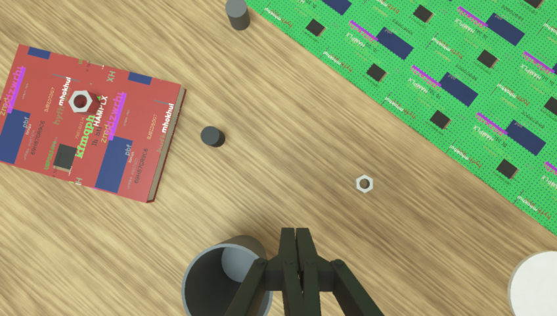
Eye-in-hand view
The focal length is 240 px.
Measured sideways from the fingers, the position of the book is 24.9 centimeters to the left.
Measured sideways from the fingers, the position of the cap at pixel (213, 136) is 9.0 centimeters to the left.
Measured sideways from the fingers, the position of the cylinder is 6.3 centimeters to the left.
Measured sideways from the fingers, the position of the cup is 8.0 centimeters to the left.
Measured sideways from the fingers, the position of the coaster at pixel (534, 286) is 28.4 centimeters to the right.
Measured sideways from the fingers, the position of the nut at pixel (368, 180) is 9.5 centimeters to the right.
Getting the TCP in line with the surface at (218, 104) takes 9.2 centimeters to the left and 9.3 centimeters up.
